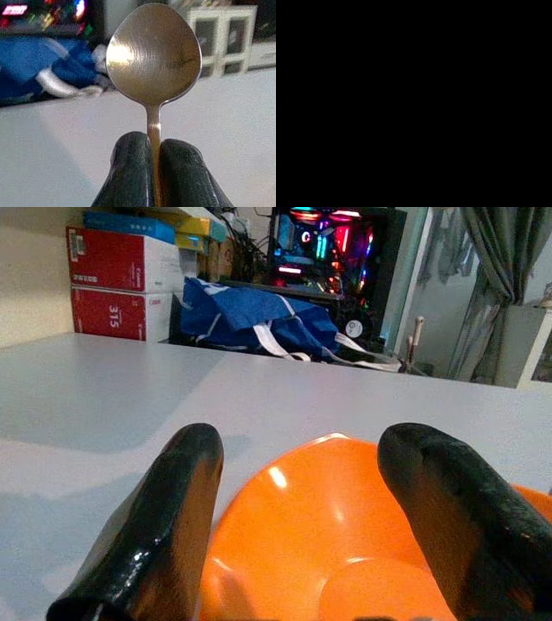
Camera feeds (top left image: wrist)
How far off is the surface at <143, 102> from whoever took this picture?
The distance between the lens and the surface at <143, 102> is 12.8cm.
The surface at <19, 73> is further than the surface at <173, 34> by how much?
The depth of the surface at <19, 73> minus the depth of the surface at <173, 34> comes out to 54.1cm.
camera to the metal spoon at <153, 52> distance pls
The camera sees the metal spoon at <153, 52> at a depth of 13.8cm.
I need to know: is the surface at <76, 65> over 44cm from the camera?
yes
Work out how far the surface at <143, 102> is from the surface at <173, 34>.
The real-world distance between the surface at <143, 102> and the surface at <173, 34> is approximately 3.6cm.
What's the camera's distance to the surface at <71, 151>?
The z-distance from the camera to the surface at <71, 151> is 43.5cm.
